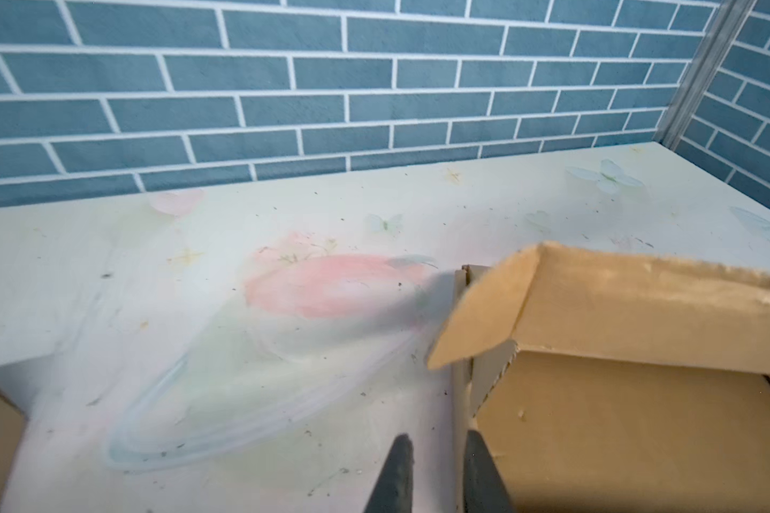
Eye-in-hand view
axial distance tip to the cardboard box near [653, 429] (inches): 4.4
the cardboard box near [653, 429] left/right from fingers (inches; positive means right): +6.3
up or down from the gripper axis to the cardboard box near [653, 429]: down
